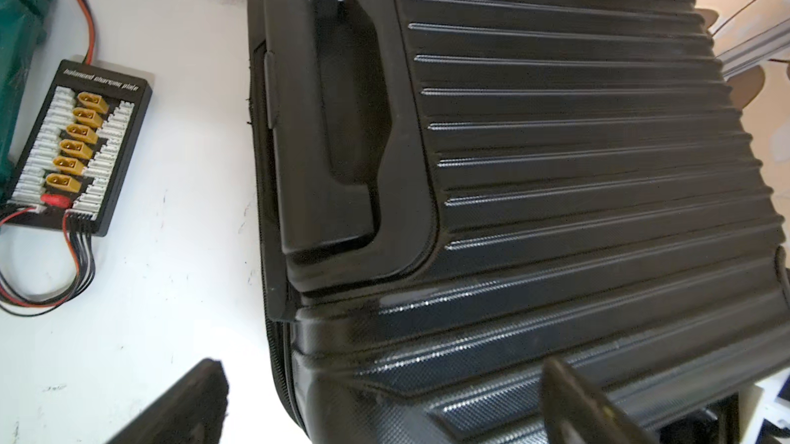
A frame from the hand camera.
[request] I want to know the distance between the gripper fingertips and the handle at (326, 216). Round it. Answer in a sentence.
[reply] The handle at (326, 216) lies roughly 7 centimetres from the fingertips.
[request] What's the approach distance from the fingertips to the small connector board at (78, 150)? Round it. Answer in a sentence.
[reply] Counting only the direction the gripper points, the small connector board at (78, 150) is ahead of the jaw tips by 20 centimetres.
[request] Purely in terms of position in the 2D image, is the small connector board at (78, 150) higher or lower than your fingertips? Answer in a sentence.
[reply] In the 2D image, the small connector board at (78, 150) appears higher than the fingertips.
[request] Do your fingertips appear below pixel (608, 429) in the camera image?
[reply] No.
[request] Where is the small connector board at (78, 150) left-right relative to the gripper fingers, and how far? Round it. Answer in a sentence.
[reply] Centering the tool tip on the small connector board at (78, 150) calls for a sideways translation of 26 centimetres left.
